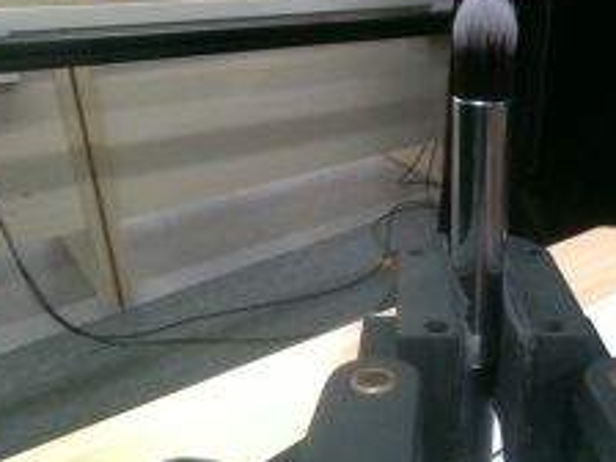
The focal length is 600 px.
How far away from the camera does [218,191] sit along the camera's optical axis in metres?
1.54

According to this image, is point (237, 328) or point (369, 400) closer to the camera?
point (369, 400)

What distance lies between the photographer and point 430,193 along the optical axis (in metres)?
2.12

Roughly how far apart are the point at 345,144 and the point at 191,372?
0.74m

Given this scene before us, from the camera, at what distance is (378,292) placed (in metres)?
1.66

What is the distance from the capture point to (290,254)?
71.47 inches

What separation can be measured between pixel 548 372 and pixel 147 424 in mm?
363

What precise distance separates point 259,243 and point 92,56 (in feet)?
3.25

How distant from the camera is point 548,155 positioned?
55.16 inches

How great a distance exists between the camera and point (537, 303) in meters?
0.08

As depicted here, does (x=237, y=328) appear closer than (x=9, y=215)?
No

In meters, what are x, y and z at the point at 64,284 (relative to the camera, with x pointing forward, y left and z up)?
(1.610, 0.594, -0.136)

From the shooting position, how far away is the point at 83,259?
61.86 inches

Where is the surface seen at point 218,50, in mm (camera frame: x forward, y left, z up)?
(953, 130, 274)

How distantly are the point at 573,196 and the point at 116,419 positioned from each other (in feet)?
4.04

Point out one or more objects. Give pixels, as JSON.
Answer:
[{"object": "makeup brush", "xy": [477, 177]}]

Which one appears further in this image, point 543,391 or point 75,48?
point 75,48

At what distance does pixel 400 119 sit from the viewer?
1.77 metres
